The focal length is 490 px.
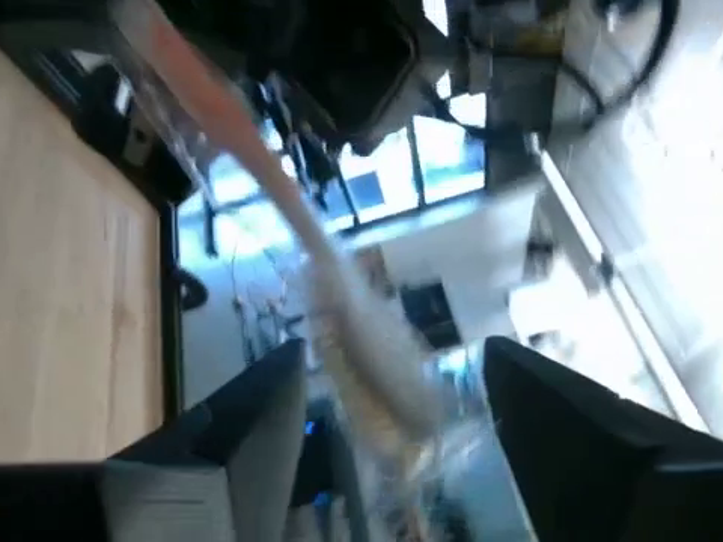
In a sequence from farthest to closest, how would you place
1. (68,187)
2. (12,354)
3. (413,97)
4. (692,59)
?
(692,59)
(68,187)
(12,354)
(413,97)

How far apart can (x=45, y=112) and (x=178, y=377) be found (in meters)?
0.323

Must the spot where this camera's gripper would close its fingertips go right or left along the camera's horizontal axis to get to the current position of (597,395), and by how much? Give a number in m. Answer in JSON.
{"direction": "right", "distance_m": 0.027}

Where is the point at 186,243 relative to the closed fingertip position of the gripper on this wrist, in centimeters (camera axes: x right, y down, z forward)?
(-27.0, -6.0, 60.8)

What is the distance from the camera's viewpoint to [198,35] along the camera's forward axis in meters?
0.154

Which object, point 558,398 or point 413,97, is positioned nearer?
point 558,398

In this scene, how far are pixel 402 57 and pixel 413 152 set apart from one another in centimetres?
473.9

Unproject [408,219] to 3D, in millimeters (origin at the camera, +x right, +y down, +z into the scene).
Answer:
(478, -529, 4969)

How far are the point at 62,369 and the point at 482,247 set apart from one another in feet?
15.631

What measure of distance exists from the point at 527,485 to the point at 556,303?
199.76 inches

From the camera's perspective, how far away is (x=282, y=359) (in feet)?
0.300

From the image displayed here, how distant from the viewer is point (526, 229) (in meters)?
4.864

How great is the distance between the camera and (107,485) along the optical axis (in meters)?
0.034

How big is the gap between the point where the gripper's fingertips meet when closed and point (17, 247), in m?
0.423

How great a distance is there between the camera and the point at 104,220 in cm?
54.8

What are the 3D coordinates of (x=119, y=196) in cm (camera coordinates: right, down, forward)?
(-30.0, -9.2, 59.7)

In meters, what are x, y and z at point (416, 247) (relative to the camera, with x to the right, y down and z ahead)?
(0.561, -0.240, 5.023)

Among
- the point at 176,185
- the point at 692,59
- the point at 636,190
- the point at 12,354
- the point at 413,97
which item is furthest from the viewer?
the point at 636,190

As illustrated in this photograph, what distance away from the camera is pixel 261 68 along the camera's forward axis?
0.174 meters

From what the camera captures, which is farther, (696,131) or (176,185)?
(696,131)

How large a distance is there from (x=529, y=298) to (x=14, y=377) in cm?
512.2

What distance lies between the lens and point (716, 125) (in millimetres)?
2650

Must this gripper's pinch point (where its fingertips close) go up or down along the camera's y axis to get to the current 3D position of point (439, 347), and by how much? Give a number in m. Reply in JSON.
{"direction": "down", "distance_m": 0.508}

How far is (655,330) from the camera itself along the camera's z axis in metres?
3.632

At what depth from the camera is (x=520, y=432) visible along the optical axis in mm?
88

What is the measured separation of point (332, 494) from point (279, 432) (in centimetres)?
310.5
